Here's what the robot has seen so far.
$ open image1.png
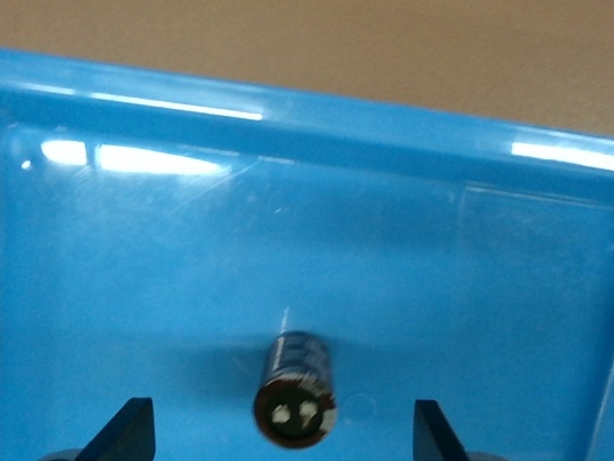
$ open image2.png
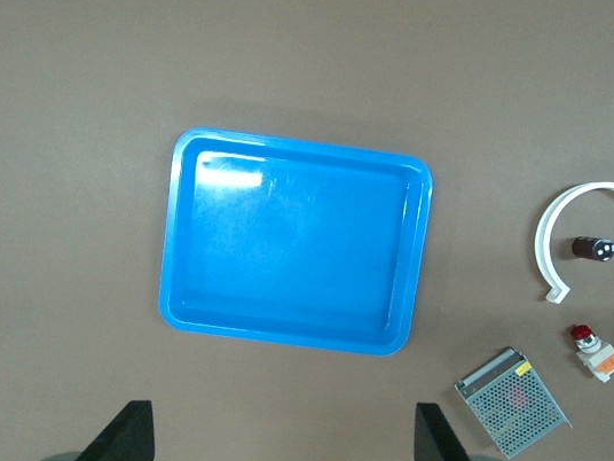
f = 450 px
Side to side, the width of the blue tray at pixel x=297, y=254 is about 33.2cm.
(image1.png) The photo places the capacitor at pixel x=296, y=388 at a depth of 15.9cm.
